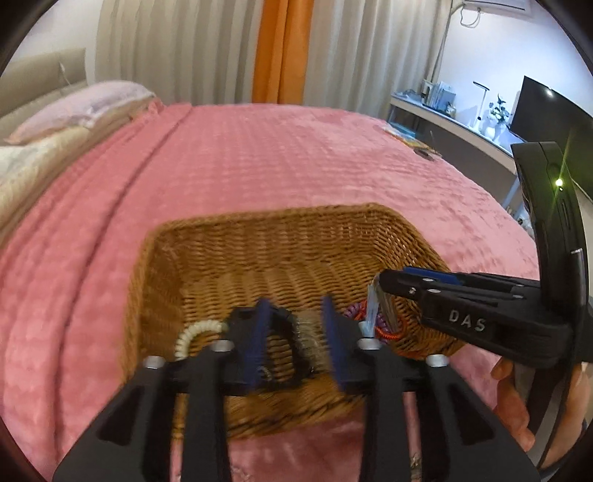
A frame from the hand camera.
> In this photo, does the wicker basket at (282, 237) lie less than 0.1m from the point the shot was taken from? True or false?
False
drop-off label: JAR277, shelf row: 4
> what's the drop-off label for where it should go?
it's JAR277
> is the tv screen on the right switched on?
no, the screen is dark.
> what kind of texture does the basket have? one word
woven
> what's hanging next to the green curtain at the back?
the bright curtain is orange, not green
